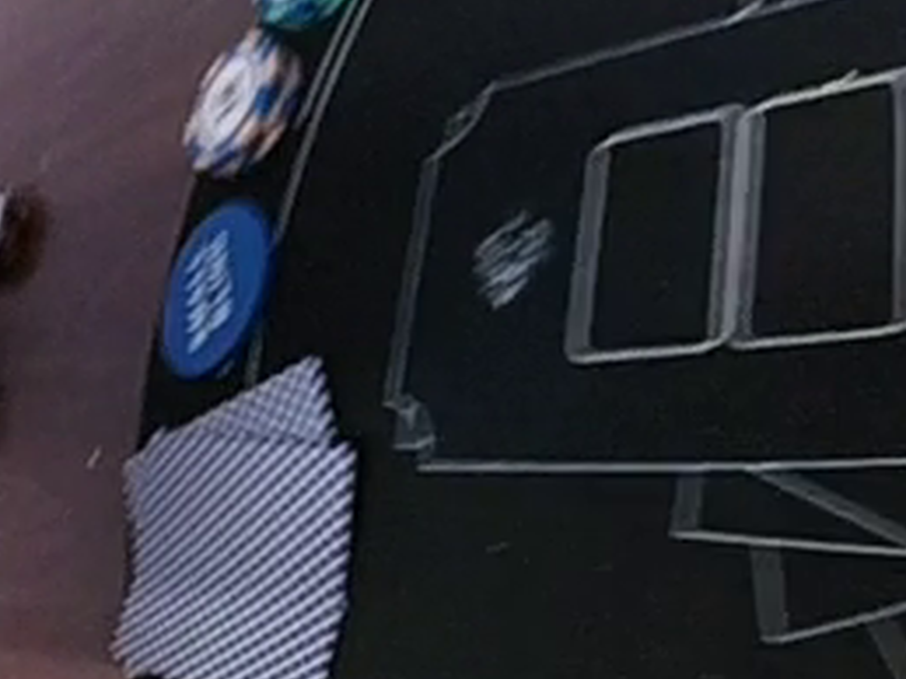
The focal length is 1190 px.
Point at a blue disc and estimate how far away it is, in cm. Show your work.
Pixel: (222, 271)
Edge pixels: (195, 375), (238, 202)
Size in pixels = sqrt((238 - 195)**2 + (375 - 202)**2) = 178 px
Actual size ~ 4.9 cm
Distance from the camera = focal length * actual size / size in pixels = 1190 * 4.9 / 178 = 32.8 cm
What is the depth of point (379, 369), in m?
0.261
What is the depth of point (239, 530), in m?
0.272
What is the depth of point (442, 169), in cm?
26.8
